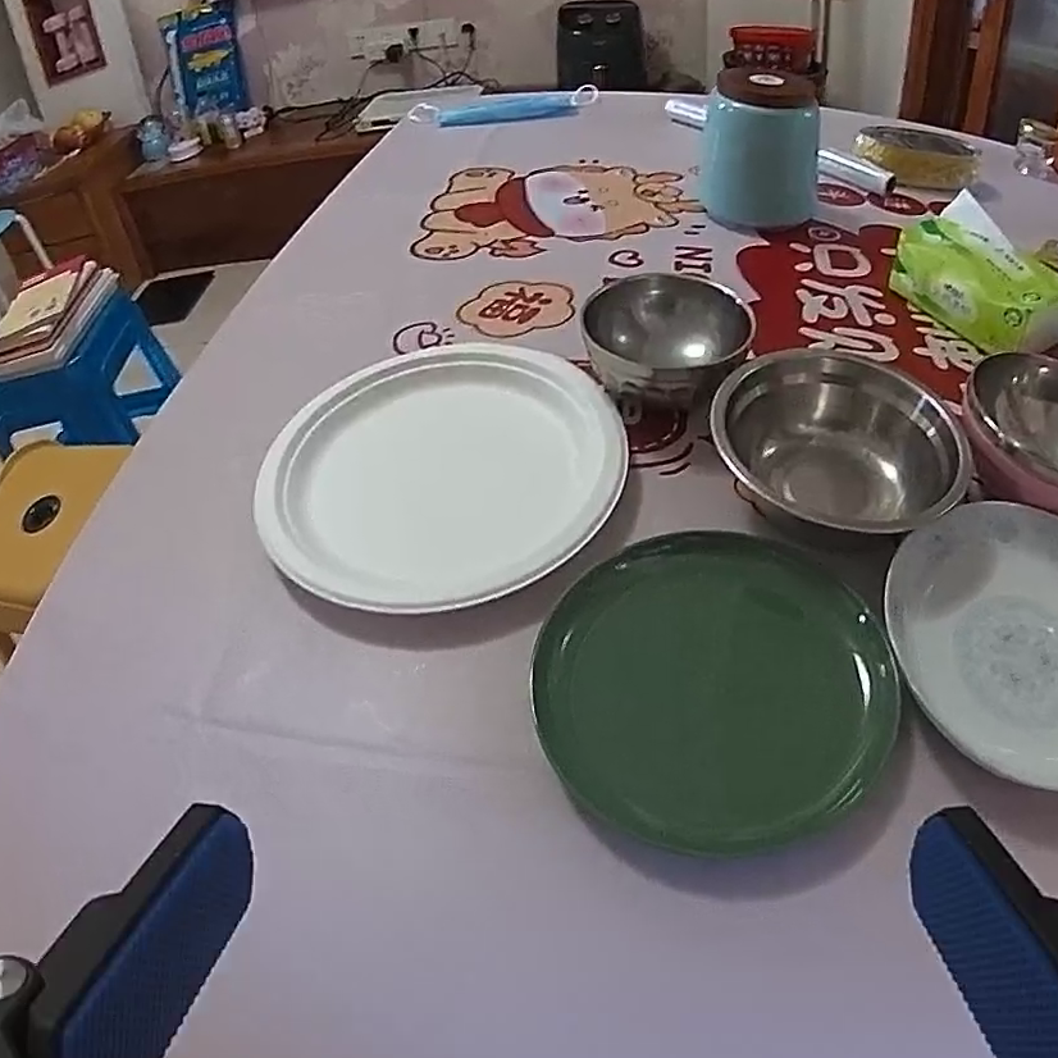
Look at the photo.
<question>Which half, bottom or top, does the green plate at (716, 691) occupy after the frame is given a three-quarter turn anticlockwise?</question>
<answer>Bottom.</answer>
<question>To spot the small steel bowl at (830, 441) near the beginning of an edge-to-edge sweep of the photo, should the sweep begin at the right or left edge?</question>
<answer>Right.</answer>
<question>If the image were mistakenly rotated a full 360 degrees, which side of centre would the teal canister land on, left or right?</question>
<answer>Right.</answer>
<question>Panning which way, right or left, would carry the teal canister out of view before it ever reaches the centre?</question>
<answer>Left.</answer>
